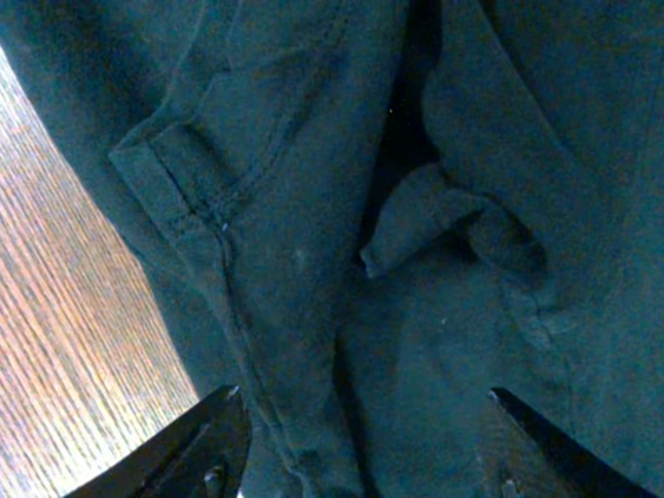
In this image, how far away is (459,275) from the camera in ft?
0.407

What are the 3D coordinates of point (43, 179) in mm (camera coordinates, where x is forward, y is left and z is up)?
(125, 77, 19)

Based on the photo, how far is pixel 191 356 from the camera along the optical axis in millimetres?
127

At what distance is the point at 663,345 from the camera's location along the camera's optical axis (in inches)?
4.98

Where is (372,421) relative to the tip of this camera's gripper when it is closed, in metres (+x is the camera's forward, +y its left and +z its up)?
(0.034, -0.006, -0.015)

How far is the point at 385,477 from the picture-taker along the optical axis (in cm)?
13.0

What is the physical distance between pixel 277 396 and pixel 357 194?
52mm

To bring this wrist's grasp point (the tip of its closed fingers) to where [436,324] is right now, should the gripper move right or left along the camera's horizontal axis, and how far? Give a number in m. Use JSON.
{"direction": "right", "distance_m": 0.024}

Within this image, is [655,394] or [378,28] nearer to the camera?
[378,28]

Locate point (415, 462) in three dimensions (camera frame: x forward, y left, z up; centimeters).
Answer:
(13.0, -2.5, -6.3)

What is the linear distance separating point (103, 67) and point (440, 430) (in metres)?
0.133

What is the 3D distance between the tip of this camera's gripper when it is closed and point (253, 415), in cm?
3.5

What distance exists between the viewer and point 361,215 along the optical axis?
0.113 m

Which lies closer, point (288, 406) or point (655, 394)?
point (288, 406)

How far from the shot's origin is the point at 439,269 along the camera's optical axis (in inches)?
4.87

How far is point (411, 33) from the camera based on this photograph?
0.111 meters

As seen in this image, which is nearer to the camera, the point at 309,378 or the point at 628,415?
the point at 309,378

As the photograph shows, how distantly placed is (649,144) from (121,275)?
15.2 centimetres

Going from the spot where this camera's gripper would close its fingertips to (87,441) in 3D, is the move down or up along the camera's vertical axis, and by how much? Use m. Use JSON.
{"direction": "down", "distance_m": 0.020}

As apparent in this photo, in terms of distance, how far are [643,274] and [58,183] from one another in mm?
166

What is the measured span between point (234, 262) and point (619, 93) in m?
0.115

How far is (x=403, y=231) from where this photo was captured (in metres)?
0.114

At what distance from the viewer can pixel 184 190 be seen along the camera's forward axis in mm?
107

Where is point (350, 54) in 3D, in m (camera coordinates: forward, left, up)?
(0.102, -0.004, 0.045)

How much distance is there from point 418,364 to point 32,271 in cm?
10.9
